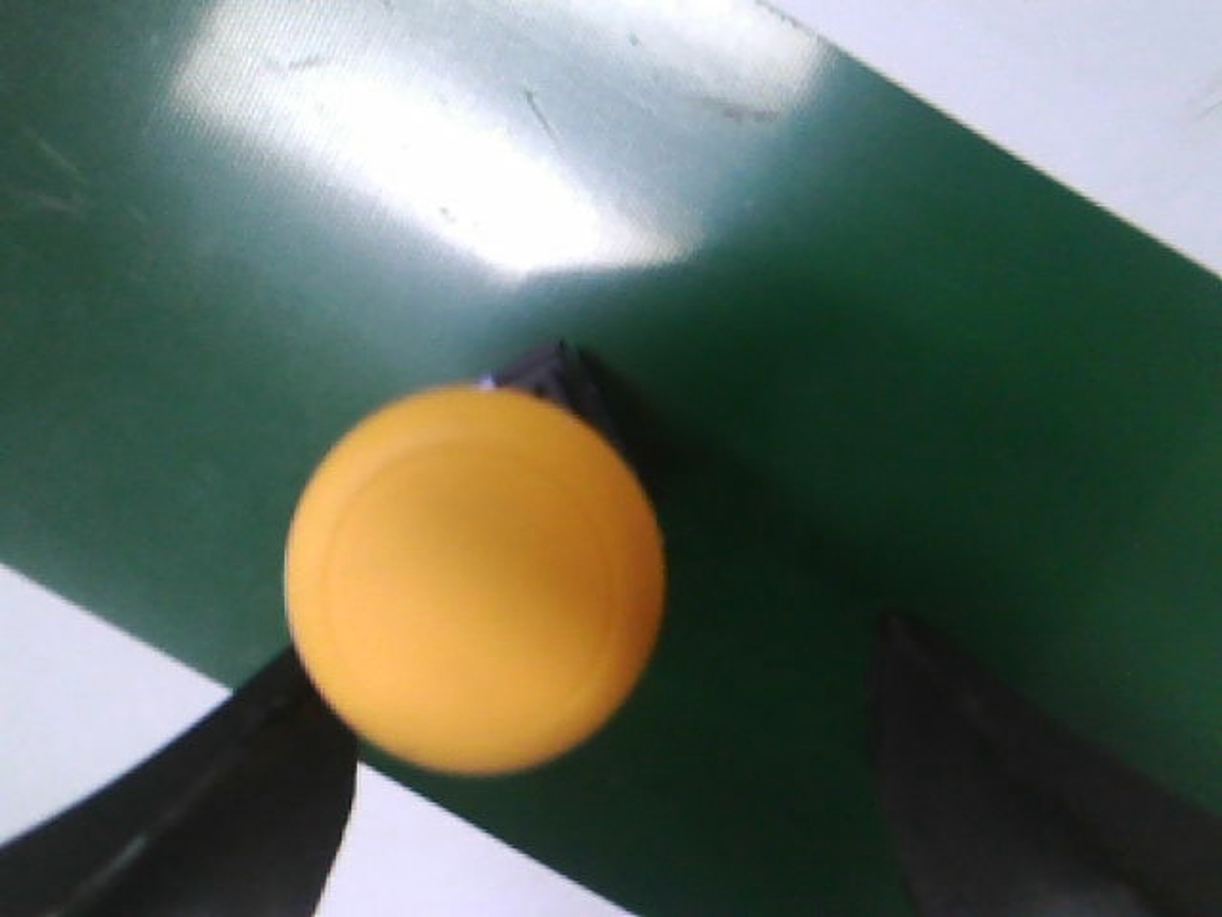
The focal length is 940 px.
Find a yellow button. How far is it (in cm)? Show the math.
Location: (478, 581)
Endpoints: (474, 388), (474, 772)
Size in the image = 772 - 388 = 384 px
Physical size ~ 3.4 cm
Depth = focal length * physical size / size in the image = 940 * 3.4 / 384 = 8.3 cm
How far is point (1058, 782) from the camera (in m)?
0.08
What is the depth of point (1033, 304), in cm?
16.2
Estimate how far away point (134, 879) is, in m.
0.07
